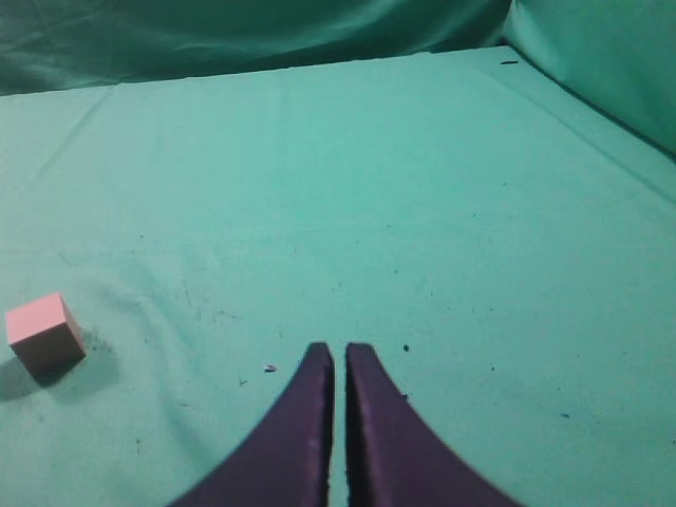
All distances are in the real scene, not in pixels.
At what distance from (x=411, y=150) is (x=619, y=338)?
238 mm

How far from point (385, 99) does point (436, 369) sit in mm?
350

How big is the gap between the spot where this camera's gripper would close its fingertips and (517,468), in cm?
14.7

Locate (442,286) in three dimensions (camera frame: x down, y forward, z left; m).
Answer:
(0.032, 0.317, -0.062)

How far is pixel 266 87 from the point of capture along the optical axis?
60.5 cm

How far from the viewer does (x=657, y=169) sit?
40.4 cm

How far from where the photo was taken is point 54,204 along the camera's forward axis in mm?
434

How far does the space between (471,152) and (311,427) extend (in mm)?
396

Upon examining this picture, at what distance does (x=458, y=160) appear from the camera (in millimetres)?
437

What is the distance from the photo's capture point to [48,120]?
1.894 ft

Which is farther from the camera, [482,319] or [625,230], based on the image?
[625,230]

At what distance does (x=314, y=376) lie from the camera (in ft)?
0.317

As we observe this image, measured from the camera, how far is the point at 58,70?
650 mm

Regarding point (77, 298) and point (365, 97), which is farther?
point (365, 97)

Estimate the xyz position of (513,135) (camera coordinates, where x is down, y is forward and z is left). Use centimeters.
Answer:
(-8.8, 46.2, -15.4)

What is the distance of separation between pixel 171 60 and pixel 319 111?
23.6 cm

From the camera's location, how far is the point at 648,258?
1.066 feet

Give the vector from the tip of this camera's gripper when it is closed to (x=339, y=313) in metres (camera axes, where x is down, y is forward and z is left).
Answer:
(0.021, 0.184, -0.001)

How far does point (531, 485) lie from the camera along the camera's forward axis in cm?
21.6

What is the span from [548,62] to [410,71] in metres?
0.148

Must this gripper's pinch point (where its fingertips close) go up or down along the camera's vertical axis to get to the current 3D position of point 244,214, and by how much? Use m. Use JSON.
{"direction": "up", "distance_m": 0.040}

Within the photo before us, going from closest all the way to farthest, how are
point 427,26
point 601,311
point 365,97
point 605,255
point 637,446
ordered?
point 637,446 < point 601,311 < point 605,255 < point 365,97 < point 427,26

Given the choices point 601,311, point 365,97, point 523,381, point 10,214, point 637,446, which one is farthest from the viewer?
point 365,97

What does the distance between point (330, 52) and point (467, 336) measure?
0.475m

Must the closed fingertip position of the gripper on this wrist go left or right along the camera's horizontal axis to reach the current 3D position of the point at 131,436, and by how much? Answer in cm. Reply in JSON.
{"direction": "left", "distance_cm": 9.8}

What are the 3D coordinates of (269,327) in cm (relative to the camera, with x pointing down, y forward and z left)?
(5.4, 29.9, 4.1)
